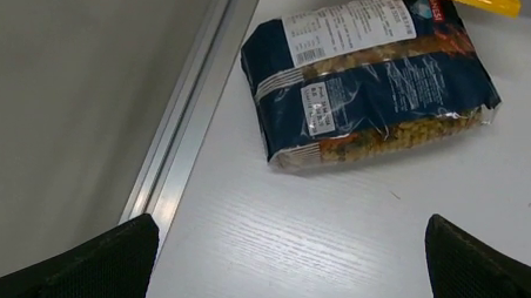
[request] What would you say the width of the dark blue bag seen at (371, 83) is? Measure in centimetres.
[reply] Approx. 12.6 cm
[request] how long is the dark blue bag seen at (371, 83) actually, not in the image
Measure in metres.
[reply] Approx. 0.182 m
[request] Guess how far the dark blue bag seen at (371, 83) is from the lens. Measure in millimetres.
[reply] Approx. 354 mm
